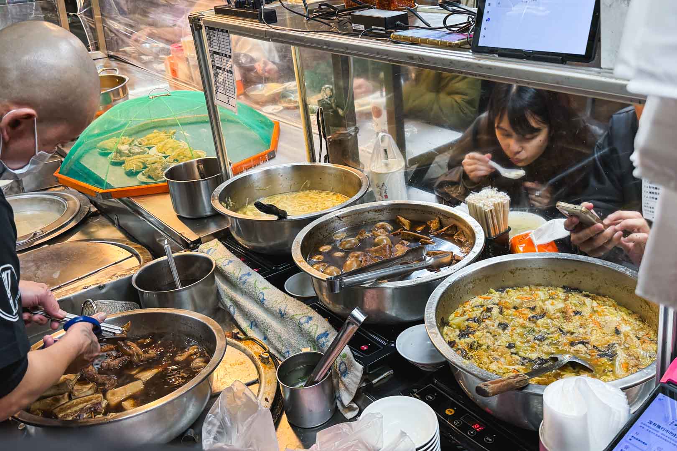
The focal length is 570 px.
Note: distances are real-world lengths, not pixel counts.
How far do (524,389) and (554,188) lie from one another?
1.16m

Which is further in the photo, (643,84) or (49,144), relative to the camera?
(49,144)

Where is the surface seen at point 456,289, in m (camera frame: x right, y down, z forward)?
(0.32, 0.17, 1.54)

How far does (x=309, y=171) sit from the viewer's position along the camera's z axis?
2574 mm

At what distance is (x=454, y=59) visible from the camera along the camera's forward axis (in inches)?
52.8

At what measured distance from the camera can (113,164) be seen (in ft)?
10.6

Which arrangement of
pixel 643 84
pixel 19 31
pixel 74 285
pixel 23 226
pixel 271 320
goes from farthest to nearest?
pixel 23 226
pixel 74 285
pixel 271 320
pixel 19 31
pixel 643 84

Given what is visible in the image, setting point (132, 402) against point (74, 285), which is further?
point (74, 285)

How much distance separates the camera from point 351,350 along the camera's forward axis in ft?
5.29

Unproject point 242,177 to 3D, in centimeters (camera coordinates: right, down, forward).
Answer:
(-43, -22, 254)

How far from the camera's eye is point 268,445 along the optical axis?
4.26ft

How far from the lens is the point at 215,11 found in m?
2.41

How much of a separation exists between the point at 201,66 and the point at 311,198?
0.76 metres

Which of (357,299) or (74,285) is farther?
(74,285)

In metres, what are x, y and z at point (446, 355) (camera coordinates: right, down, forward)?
(0.24, 0.28, 1.24)

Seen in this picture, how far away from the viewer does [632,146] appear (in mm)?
1855

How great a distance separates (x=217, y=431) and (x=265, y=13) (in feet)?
4.79

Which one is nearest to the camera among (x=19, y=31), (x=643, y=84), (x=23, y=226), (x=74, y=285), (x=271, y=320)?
(x=643, y=84)

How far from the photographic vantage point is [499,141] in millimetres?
2236

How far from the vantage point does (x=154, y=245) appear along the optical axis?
112 inches

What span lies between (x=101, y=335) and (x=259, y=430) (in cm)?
71

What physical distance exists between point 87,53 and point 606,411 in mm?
1552

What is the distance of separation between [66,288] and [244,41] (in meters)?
1.42
